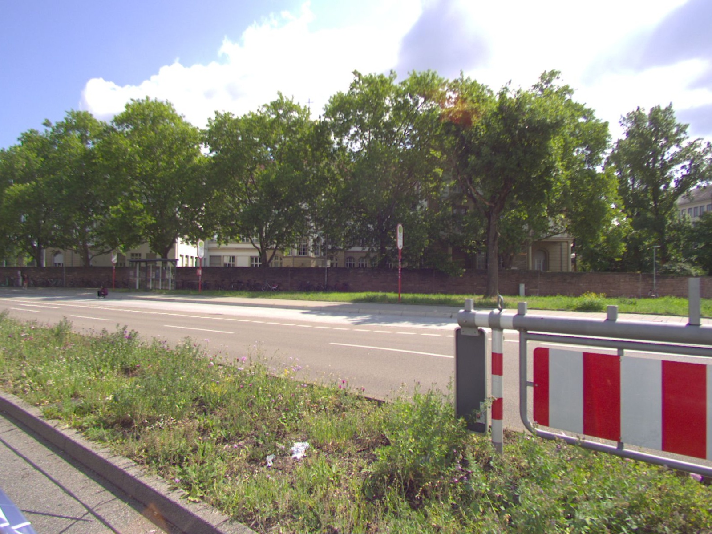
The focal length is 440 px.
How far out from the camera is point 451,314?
15792 mm

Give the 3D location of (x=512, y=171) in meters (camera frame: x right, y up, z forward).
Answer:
(6.73, 4.00, 19.48)

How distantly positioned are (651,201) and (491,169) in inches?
1877

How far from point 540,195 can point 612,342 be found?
12.5 meters

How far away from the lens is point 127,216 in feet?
120

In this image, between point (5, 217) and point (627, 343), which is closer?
point (627, 343)

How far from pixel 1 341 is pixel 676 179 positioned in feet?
210

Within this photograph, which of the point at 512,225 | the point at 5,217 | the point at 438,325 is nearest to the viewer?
the point at 438,325

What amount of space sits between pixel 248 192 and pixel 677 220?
49902 mm

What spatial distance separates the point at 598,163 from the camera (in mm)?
36895

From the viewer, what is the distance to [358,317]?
650 inches

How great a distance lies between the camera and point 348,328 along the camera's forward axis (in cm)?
1285

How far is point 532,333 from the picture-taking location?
11.6 meters

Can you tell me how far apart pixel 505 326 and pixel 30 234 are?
169 ft

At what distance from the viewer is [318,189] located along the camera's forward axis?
134 feet

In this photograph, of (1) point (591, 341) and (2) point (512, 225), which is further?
(2) point (512, 225)

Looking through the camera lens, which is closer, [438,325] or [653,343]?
[653,343]

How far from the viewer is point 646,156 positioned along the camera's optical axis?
52.3 m

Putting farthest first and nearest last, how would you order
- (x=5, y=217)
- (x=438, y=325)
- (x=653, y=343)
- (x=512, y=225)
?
(x=5, y=217) → (x=512, y=225) → (x=438, y=325) → (x=653, y=343)

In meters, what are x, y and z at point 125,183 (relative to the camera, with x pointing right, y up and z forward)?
(-20.17, 7.11, 37.96)

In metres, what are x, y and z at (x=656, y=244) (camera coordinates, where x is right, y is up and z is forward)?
(36.04, 2.64, 55.04)

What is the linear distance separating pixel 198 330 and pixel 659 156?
189ft

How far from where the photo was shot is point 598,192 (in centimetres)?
3581
